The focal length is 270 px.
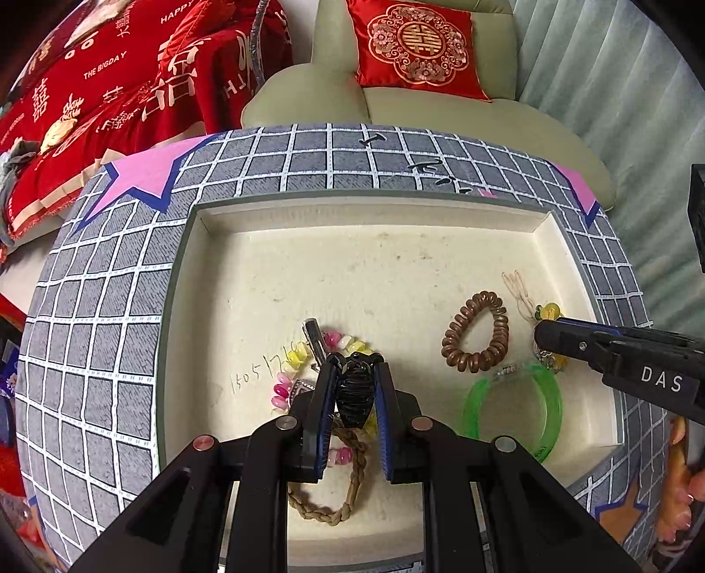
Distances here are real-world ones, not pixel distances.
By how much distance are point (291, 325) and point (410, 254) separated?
94 mm

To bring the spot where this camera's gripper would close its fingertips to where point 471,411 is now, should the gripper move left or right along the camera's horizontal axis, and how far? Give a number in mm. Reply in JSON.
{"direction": "right", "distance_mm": 65}

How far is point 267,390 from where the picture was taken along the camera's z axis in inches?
5.44

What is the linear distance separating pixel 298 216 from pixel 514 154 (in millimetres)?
310

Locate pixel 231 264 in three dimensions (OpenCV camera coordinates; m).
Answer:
(-0.084, -0.025, 0.170)

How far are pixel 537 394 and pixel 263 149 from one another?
32.1cm

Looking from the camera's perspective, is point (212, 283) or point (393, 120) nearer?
point (212, 283)

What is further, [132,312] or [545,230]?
[545,230]

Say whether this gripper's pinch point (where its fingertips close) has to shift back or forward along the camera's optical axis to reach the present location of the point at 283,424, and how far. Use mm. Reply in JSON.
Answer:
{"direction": "back", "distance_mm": 57}

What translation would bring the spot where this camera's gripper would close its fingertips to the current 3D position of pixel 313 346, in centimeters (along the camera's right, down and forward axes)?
(-2.1, -1.2, 0.7)

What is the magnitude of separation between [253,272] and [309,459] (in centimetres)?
13.3

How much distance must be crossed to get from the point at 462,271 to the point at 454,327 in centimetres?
5.2

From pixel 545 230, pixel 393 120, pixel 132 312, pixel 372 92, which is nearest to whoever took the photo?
pixel 132 312

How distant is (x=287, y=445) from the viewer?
69mm

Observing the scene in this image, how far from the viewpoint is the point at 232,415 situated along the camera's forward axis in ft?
0.427

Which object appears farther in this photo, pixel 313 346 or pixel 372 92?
pixel 372 92

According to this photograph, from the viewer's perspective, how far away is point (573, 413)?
0.145m

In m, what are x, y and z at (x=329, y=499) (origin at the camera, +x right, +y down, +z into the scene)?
(-0.014, 0.105, 0.116)

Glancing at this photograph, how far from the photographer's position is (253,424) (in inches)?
5.09

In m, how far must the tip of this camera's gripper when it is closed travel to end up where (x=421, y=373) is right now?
0.044

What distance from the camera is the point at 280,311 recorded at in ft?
0.522

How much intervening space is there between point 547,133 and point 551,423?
0.810m

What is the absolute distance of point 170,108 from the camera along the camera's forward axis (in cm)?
41.4

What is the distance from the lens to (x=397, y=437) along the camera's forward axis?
7.1cm

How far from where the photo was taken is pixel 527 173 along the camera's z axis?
0.267 meters

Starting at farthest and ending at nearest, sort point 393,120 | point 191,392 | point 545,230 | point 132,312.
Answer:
point 393,120 → point 545,230 → point 132,312 → point 191,392

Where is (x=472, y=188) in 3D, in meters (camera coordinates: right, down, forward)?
(0.113, -0.109, 0.230)
